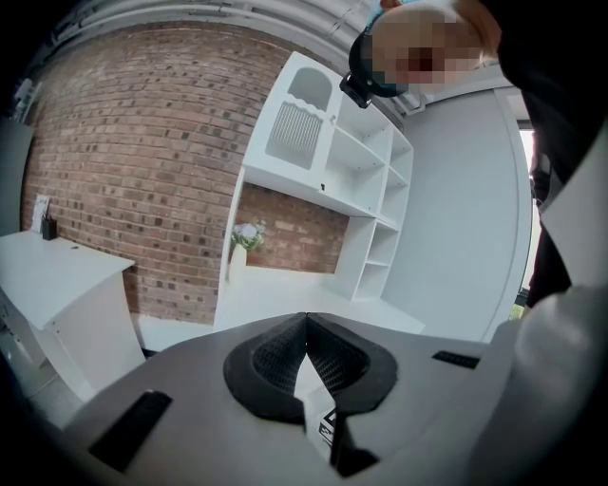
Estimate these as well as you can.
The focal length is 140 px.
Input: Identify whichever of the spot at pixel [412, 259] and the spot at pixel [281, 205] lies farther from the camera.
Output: spot at pixel [412, 259]
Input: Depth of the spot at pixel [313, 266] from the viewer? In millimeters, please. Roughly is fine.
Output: 987
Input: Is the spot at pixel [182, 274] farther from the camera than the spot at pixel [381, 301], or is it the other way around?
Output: spot at pixel [381, 301]
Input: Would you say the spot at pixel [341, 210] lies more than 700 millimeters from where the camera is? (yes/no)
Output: Yes.
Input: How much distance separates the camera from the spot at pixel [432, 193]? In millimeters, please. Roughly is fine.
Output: 932
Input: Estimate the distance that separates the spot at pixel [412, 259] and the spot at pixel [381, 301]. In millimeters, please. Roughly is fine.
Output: 498
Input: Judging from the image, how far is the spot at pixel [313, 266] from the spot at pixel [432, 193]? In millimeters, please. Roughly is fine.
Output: 1162
